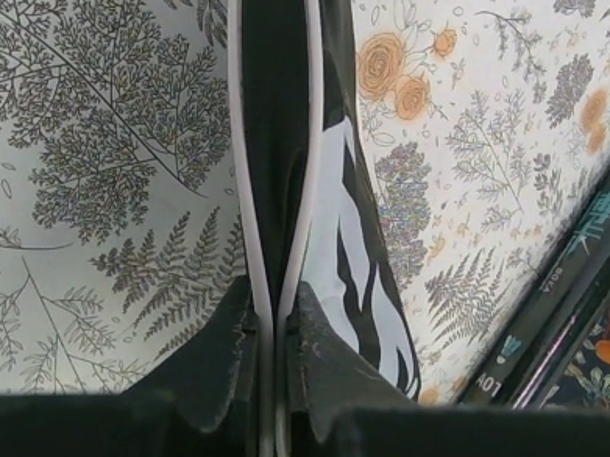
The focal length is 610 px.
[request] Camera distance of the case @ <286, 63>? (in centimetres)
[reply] approximately 13.5 cm
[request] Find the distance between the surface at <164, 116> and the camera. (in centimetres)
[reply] approximately 27.3 cm
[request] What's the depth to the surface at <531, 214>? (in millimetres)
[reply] approximately 555 mm
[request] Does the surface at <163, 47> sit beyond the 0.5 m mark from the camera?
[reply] no
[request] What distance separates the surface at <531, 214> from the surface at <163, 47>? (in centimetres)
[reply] approximately 40.3 cm
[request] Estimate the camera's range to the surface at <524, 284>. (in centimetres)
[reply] approximately 61.5 cm
